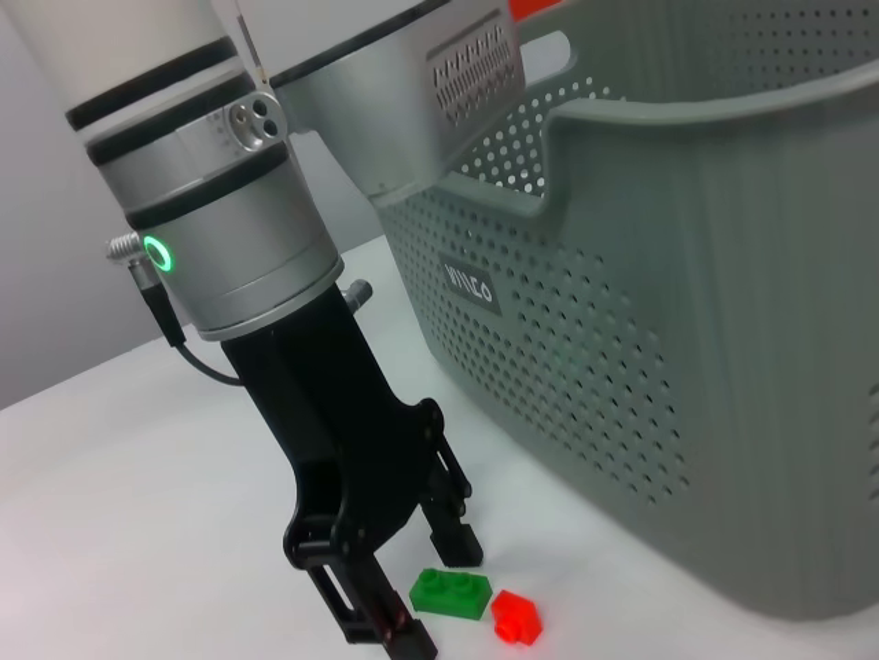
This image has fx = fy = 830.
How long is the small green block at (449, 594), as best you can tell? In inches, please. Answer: Best guess, 1.4 inches.
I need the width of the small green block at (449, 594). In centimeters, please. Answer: I'd put it at 1.7 centimeters.
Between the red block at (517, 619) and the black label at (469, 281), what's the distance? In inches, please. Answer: Just about 5.7 inches.
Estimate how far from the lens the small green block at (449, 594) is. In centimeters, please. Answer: Its depth is about 34.9 centimeters.
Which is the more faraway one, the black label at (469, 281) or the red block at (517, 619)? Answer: The black label.
